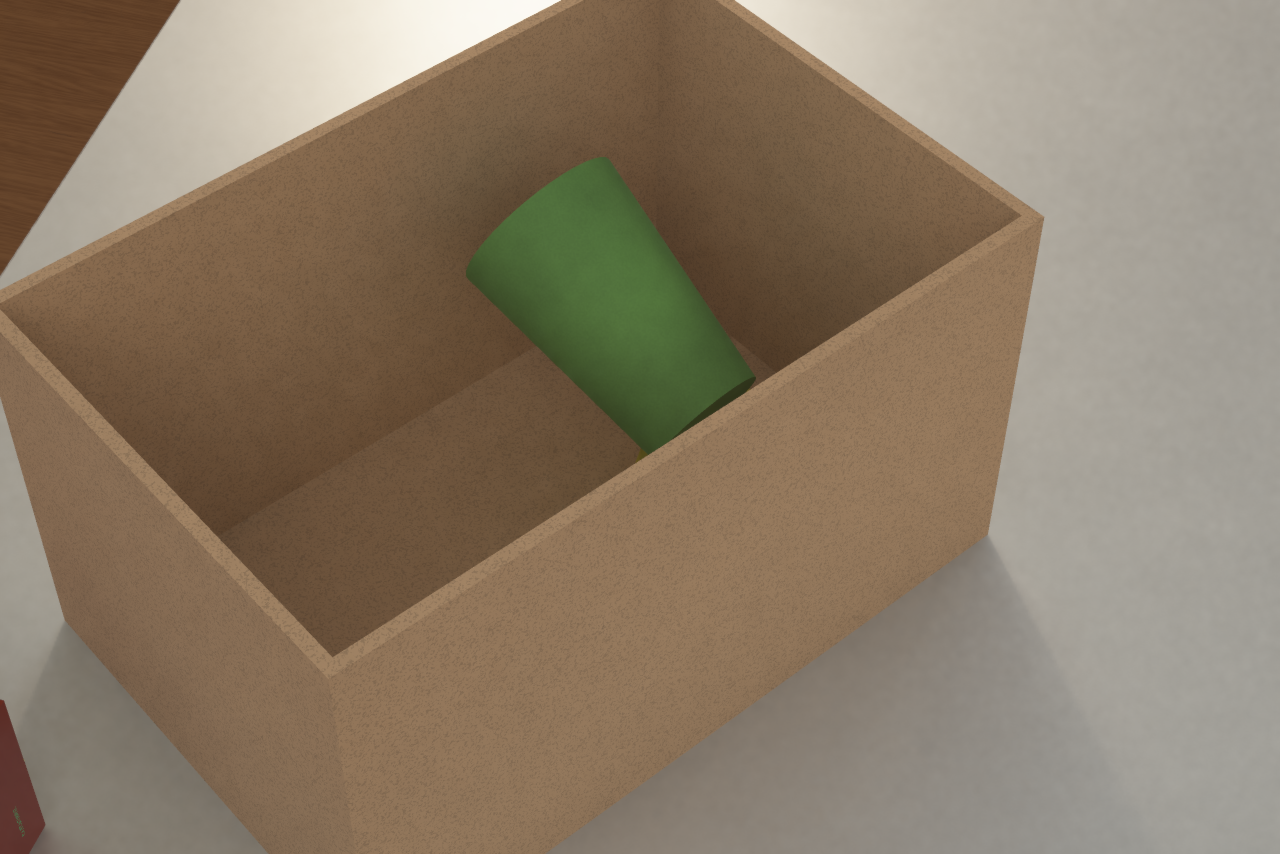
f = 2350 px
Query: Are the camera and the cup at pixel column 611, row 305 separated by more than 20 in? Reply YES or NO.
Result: YES
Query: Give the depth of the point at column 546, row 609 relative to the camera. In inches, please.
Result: 28.8 in
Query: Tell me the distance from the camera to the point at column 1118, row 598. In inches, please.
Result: 35.7 in
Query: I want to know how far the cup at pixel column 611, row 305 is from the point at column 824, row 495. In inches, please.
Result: 4.1 in
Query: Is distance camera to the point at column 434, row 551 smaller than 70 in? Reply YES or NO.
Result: YES
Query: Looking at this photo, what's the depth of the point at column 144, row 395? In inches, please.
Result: 33.3 in
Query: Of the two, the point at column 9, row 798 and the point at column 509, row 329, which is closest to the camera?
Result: the point at column 9, row 798
